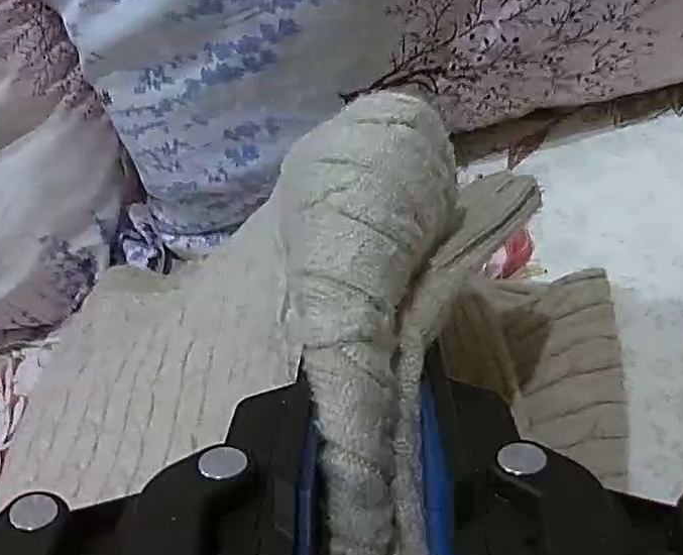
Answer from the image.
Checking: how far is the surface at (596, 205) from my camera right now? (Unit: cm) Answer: The camera is 23.5 cm from the surface at (596, 205).
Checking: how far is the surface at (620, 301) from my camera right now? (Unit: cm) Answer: The camera is 20.7 cm from the surface at (620, 301).
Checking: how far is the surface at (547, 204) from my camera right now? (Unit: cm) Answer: The camera is 24.8 cm from the surface at (547, 204).
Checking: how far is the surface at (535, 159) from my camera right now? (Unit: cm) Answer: The camera is 26.7 cm from the surface at (535, 159).
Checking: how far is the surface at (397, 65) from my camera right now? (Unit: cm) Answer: The camera is 24.7 cm from the surface at (397, 65).
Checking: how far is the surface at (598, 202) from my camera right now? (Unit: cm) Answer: The camera is 23.5 cm from the surface at (598, 202).
